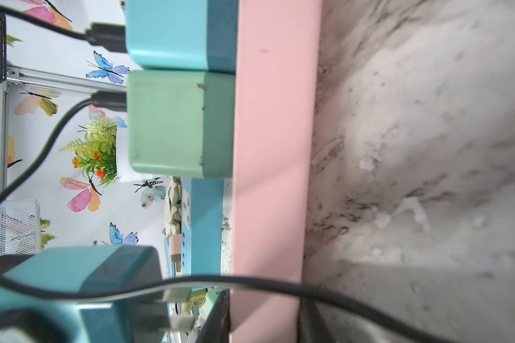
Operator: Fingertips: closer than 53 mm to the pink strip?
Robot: no
